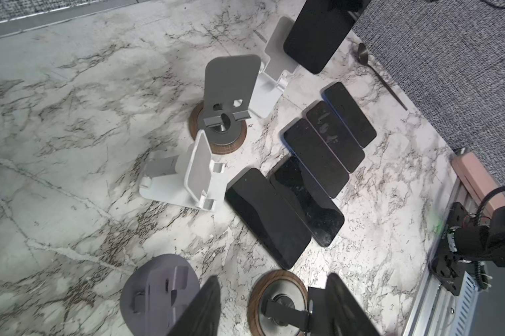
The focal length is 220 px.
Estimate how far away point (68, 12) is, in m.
0.349
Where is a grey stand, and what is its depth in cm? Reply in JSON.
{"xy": [160, 289], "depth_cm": 20.2}
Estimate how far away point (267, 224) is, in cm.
34.0
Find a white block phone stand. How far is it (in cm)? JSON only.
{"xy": [184, 180], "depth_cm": 22.2}
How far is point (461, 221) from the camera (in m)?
0.517
